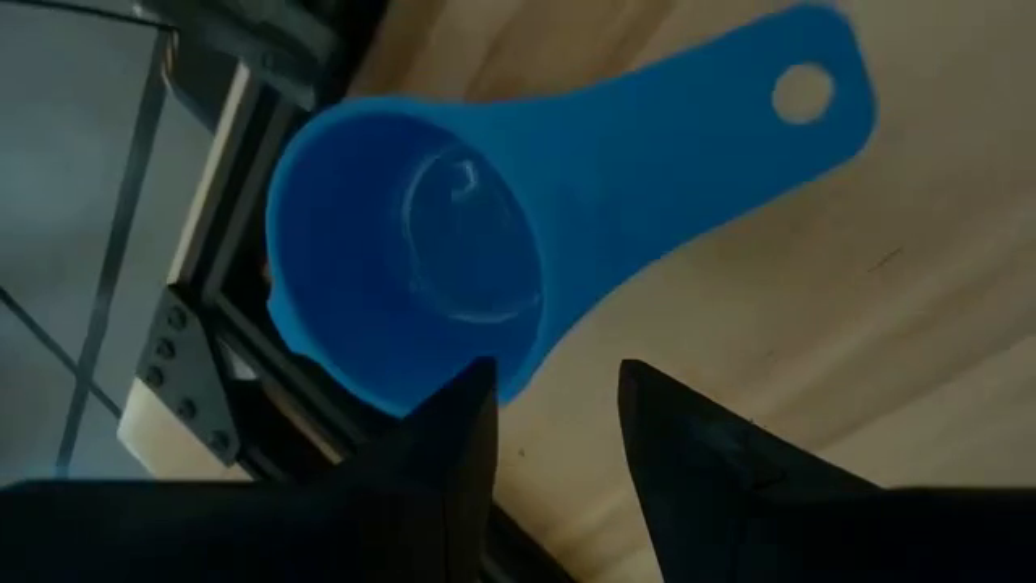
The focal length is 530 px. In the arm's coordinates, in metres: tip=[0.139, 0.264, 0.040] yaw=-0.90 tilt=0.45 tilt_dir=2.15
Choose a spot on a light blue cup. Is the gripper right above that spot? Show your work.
Light blue cup: at (465, 217)
Spot straight below the gripper: (630, 315)
Gap right in the picture ≈ -0.051 m
Gap up in the picture ≈ 0.026 m
Picture right, in the arm's axes = (cos(yaw), sin(yaw)) = (cos(-0.90), sin(-0.90)) = (0.622, -0.783)
Picture up, in the arm's axes = (-sin(yaw), cos(yaw)) = (0.783, 0.622)
Move = gap right × picture right + gap up × picture up = -0.051 × (0.622, -0.783) + 0.026 × (0.783, 0.622) = (-0.011, 0.056) m
New position = tip + move = (0.139, 0.264) + (-0.011, 0.056) = (0.128, 0.320) m
Distance to move = √((-0.011)² + 0.056²) = 0.057 m
Lined up (within 0.02 m)? 0.057 ≥ 0.02, so no
